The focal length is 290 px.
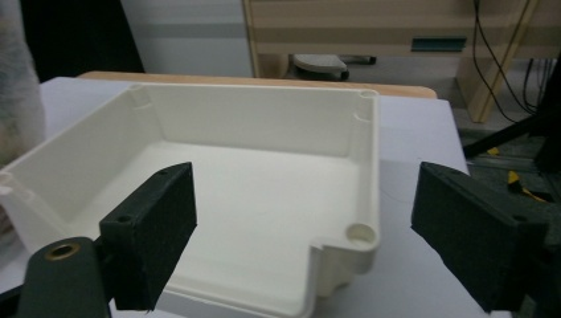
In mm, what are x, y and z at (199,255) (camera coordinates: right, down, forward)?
(-69, 82, 245)

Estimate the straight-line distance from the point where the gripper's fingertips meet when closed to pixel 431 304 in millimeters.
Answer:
163

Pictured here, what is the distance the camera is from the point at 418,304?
0.661 ft

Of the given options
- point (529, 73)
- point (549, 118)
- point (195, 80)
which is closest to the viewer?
point (195, 80)

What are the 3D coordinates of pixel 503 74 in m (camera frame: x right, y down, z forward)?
(0.985, -0.369, 1.257)

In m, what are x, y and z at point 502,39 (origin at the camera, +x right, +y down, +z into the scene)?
(0.918, -0.494, 1.178)

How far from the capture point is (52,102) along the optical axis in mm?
542

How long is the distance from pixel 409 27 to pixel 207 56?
104.6 cm

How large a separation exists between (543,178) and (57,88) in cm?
159.5

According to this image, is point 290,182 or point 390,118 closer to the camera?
point 290,182

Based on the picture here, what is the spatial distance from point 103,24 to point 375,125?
1631mm

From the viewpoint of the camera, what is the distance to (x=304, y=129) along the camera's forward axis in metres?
0.33

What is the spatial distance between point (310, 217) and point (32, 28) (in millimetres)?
1597

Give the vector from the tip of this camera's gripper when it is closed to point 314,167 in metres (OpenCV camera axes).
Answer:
(0.030, 0.003, 0.212)

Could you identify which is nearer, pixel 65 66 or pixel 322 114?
pixel 322 114

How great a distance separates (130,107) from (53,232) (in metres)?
0.16

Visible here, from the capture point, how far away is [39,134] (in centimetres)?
30.0

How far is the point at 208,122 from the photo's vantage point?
1.179ft

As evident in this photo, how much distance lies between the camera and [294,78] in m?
1.99

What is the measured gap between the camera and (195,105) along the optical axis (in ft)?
1.15

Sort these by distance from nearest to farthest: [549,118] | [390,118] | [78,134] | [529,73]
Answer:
[78,134]
[390,118]
[549,118]
[529,73]

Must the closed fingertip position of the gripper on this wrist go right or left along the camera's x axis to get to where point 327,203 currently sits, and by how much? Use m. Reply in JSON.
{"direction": "right", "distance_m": 0.037}

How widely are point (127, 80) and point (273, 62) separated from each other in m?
1.31

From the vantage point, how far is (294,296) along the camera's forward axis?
0.21 metres

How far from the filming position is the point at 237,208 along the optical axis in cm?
28.4

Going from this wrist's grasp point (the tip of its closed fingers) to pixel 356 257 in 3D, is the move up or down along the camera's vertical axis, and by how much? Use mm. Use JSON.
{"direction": "down", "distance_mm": 44}
